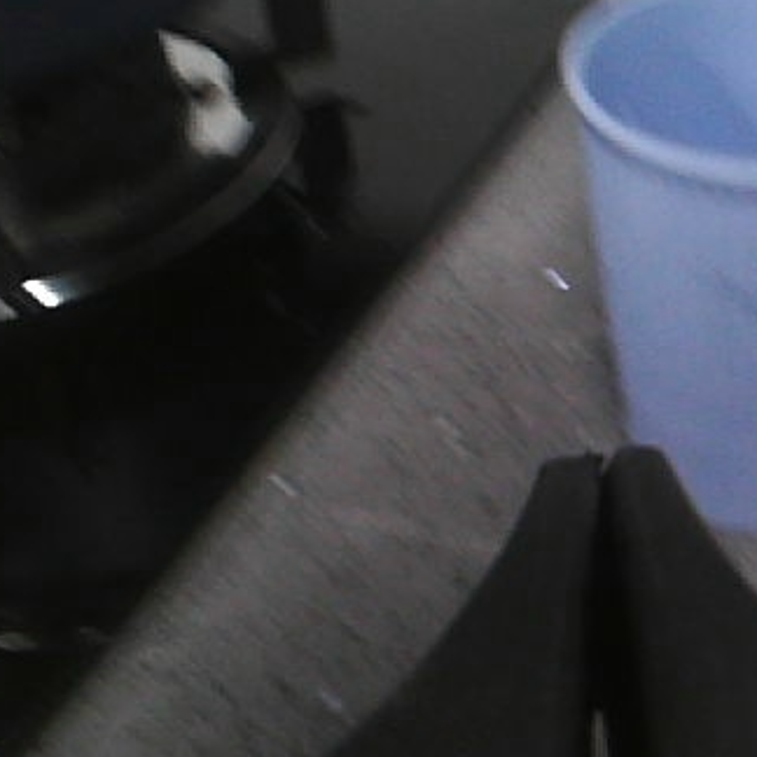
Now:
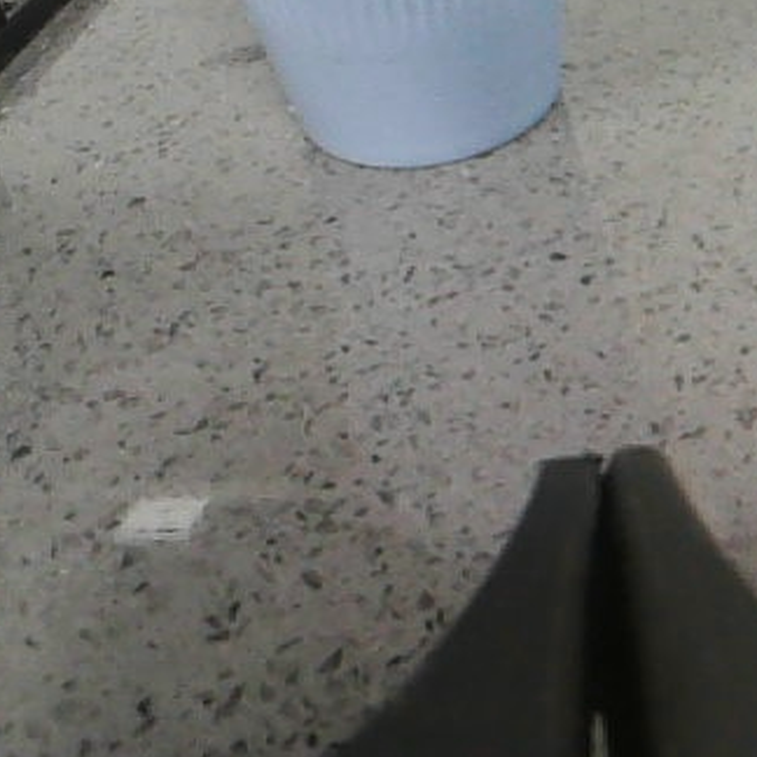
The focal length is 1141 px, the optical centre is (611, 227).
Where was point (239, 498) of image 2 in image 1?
out of view
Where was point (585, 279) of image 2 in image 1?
out of view
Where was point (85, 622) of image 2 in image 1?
out of view
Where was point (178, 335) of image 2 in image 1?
hidden
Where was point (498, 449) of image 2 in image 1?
out of view
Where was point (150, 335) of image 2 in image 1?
hidden
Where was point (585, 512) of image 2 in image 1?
on the gripper
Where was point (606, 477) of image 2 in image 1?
on the gripper
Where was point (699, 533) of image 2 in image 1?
on the gripper
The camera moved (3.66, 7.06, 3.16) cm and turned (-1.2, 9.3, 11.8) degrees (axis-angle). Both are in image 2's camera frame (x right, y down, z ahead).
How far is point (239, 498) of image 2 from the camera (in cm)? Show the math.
Match in image 1: out of view, so can't triangulate
Depth by eye ≈ 16.2 cm
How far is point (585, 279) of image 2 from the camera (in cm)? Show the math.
Match in image 1: out of view, so can't triangulate
Depth by eye ≈ 19.6 cm
